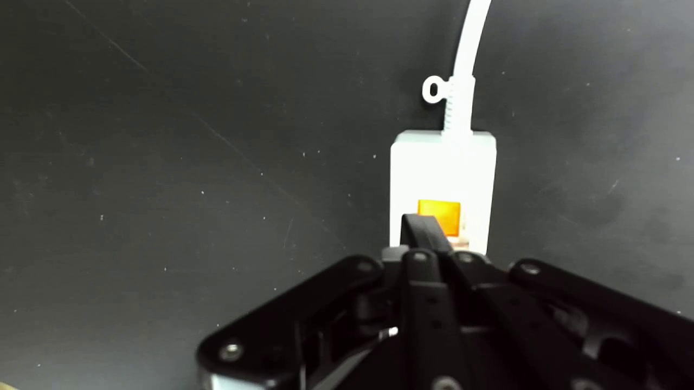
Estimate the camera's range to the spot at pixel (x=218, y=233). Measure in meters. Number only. 0.290
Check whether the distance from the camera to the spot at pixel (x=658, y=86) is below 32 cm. Yes
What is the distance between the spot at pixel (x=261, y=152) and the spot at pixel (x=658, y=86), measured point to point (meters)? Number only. 0.215
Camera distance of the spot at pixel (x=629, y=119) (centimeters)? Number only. 19.4
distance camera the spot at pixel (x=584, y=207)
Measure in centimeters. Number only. 21.4
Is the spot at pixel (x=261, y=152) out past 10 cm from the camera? Yes
